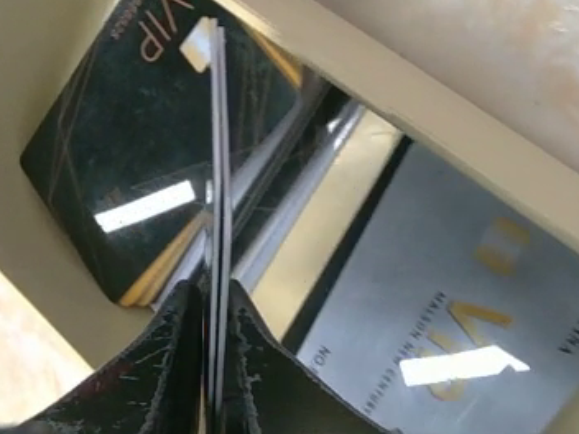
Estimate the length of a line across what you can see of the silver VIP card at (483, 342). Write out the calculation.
Real span: about 5.5 cm
Endpoints: (350, 249), (567, 401)
Span in pixels = sqrt((567 - 350)^2 + (401 - 249)^2) = 265 px
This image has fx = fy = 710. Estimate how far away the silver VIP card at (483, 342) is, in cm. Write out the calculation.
Depth = focal length * real span / span in pixels = 710 * 5.5 / 265 = 14.7 cm
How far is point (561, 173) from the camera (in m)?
0.132
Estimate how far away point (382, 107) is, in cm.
12.1
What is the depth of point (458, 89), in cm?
15.7
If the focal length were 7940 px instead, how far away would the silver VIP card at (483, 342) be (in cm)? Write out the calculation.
Depth = focal length * real span / span in pixels = 7940 * 5.5 / 265 = 164.8 cm
